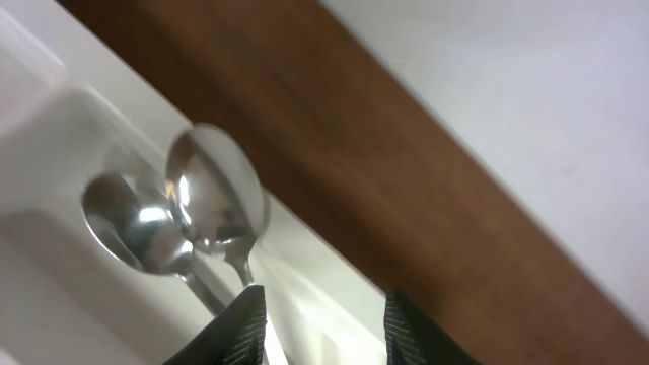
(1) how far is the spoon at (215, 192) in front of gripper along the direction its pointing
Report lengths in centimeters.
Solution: 6.9 cm ahead.
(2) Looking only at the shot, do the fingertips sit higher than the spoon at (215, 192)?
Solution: No.
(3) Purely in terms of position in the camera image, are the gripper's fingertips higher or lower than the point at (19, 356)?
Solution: In the camera image, the gripper's fingertips appear higher than the point at (19, 356).
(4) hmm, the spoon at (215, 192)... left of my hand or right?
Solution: Left.
